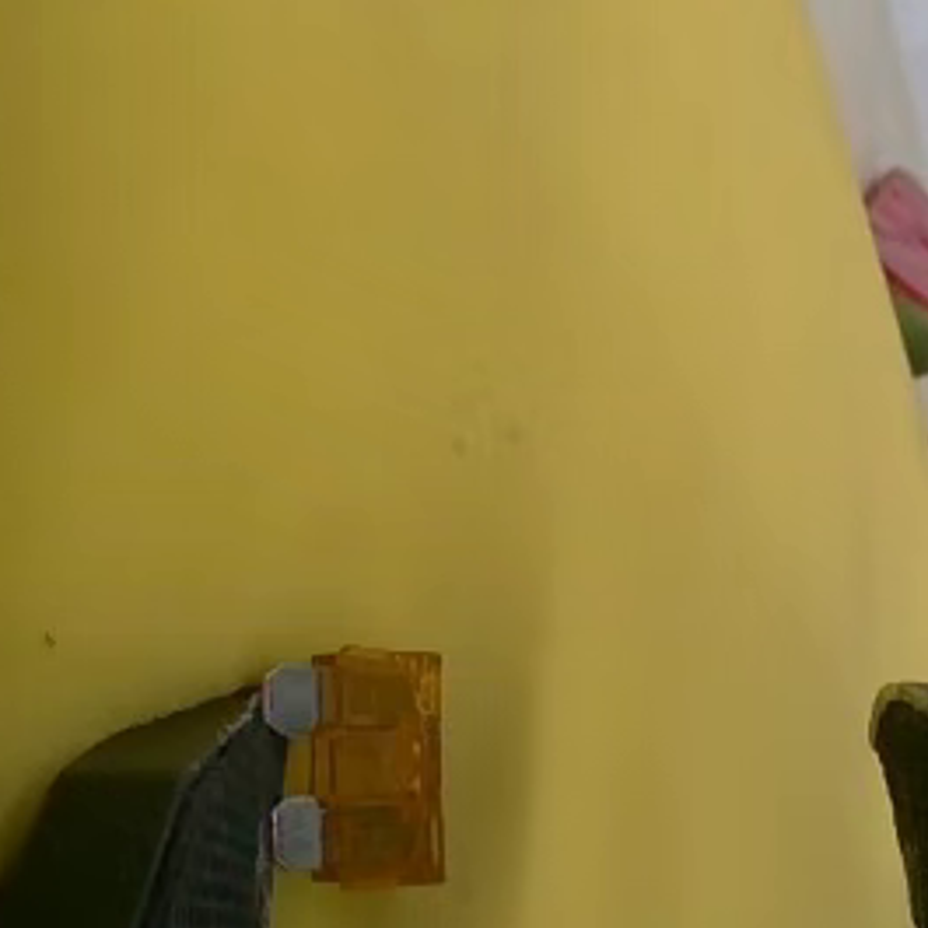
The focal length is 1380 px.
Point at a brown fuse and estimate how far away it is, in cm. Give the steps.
Pixel: (379, 768)
Opposite edges: (350, 649), (358, 887)
Apparent span = sqrt((358 - 350)^2 + (887 - 649)^2) = 238 px
True span: about 1.6 cm
Distance = focal length * true span / apparent span = 1380 * 1.6 / 238 = 9.3 cm
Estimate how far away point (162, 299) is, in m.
0.10
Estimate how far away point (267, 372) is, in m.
0.11
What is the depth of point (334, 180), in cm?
11.7
